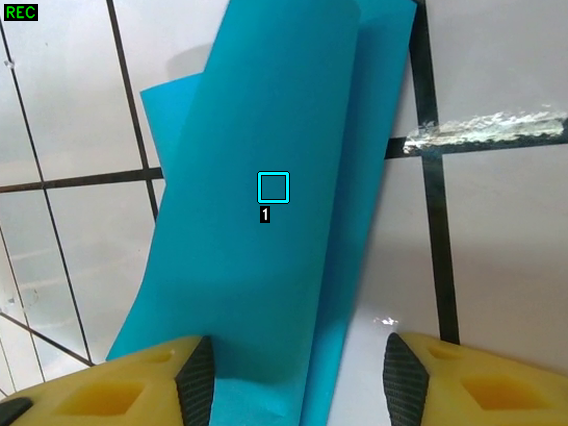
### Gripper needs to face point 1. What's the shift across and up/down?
Roughly 6 mm left and 40 mm up.

